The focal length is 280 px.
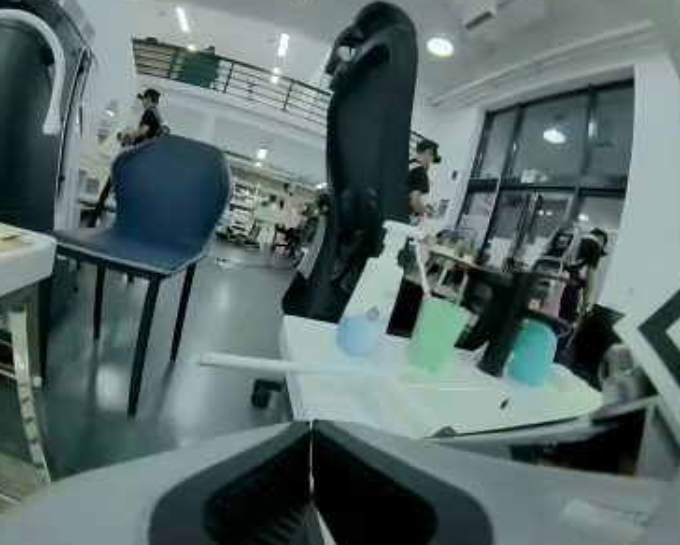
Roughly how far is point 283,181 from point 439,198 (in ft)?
11.33

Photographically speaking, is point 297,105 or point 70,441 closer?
point 70,441

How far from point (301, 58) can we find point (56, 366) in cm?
648.8

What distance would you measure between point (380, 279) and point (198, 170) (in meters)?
0.85

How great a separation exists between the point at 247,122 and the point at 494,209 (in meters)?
5.03

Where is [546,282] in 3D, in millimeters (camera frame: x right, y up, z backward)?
(346, -14, -423)

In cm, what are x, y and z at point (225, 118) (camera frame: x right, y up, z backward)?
(-214.7, 299.1, -478.8)

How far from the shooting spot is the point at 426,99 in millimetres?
5899

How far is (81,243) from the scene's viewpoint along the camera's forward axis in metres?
0.54

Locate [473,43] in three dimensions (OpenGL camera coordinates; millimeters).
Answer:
(2656, 4426, -4431)

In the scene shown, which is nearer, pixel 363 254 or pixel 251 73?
pixel 363 254

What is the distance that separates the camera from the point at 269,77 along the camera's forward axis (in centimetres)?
502.0

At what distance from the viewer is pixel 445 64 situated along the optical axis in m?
5.11

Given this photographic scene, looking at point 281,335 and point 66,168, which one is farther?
point 66,168

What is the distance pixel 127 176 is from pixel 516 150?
245.06 inches

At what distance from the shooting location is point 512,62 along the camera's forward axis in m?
4.25

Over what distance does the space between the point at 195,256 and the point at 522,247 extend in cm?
515.6

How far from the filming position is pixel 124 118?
2839 mm

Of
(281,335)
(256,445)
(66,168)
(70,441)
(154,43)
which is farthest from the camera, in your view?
(154,43)

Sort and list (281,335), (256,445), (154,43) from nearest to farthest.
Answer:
(256,445)
(281,335)
(154,43)

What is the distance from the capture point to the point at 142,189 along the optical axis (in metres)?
0.81

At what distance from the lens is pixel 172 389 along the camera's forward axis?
77.5 centimetres

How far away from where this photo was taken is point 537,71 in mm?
4016
